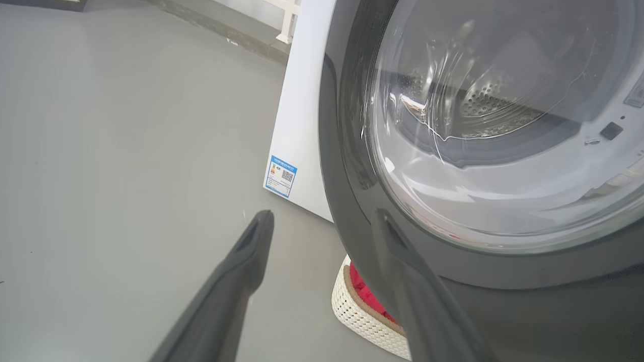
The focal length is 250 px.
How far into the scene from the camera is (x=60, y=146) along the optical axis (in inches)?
21.15

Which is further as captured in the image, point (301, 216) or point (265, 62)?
point (265, 62)

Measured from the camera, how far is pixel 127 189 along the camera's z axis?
0.531 metres

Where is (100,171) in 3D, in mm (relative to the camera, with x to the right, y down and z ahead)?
(-490, -21, 532)

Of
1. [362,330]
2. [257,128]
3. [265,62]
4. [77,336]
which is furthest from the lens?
[265,62]

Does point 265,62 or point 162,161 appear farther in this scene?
point 265,62

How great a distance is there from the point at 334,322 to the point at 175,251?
0.355 meters

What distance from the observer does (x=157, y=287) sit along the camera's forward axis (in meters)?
0.431

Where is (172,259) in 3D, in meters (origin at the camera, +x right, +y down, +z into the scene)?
(-0.293, 0.154, 0.471)

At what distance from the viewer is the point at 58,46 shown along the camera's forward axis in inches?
28.57

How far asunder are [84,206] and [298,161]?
441mm

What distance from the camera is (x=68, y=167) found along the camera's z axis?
1.678 ft

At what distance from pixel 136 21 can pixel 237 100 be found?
1.871 ft

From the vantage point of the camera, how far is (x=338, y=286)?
19.17 inches

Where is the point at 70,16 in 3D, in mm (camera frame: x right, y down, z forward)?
(-882, -580, 829)

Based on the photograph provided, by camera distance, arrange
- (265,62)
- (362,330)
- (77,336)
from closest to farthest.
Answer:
1. (77,336)
2. (362,330)
3. (265,62)

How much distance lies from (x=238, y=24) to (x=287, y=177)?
3.005 feet

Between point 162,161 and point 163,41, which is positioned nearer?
point 162,161

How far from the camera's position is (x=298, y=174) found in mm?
581

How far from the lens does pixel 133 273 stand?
43.2 centimetres

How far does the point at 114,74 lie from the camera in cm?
73.3

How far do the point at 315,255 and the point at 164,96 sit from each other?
25.70 inches

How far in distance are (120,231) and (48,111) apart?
405 millimetres
